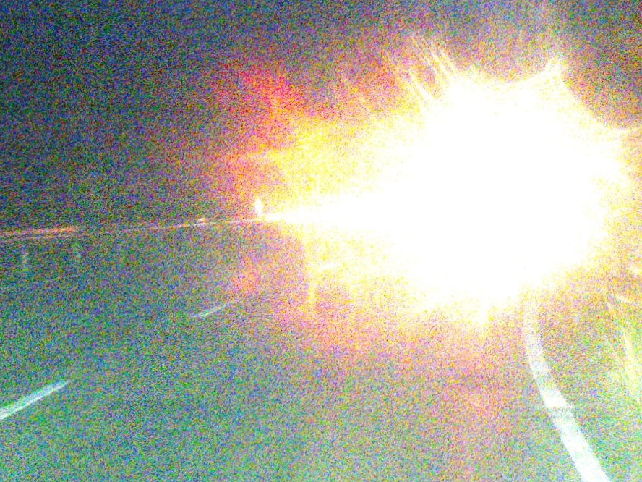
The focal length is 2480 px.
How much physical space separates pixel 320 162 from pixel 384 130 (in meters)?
0.91

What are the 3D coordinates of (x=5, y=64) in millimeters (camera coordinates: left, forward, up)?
(5944, 46731, 3306)

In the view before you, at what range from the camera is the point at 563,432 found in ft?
47.9

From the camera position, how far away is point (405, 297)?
31.2 meters

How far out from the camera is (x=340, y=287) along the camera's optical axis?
31420mm

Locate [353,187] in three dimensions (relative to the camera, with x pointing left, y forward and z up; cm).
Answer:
(-41, 3135, 67)

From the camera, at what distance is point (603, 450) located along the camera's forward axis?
44.8ft

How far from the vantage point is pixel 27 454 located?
13.6 meters

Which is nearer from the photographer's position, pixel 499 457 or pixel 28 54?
pixel 499 457

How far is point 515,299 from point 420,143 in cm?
230

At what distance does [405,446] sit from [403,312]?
1740 centimetres

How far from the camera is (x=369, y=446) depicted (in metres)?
13.7

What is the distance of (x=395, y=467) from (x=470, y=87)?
1848 cm

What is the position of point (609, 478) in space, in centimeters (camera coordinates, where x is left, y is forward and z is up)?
(-144, 1240, -118)

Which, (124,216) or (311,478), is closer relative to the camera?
(311,478)

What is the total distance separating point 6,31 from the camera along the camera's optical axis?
46.9 meters

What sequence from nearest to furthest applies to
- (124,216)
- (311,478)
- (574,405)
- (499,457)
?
(311,478), (499,457), (574,405), (124,216)

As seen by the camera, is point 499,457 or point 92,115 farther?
point 92,115

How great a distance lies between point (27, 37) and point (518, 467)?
34.6 metres

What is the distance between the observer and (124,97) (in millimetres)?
60445

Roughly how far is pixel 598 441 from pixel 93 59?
4627 cm

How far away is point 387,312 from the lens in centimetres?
3127

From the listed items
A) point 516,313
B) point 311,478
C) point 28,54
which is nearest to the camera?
point 311,478
